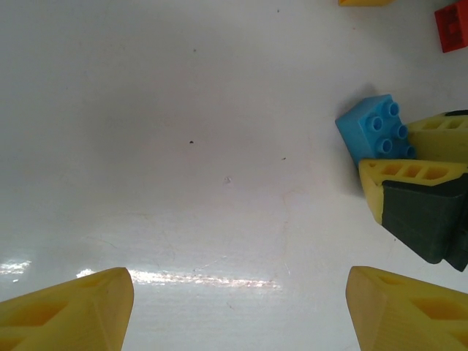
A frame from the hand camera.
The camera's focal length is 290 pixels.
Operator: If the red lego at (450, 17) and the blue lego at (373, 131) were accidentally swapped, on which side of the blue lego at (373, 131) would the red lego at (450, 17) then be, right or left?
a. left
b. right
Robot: a
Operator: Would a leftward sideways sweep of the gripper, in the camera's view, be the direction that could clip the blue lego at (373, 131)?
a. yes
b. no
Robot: b
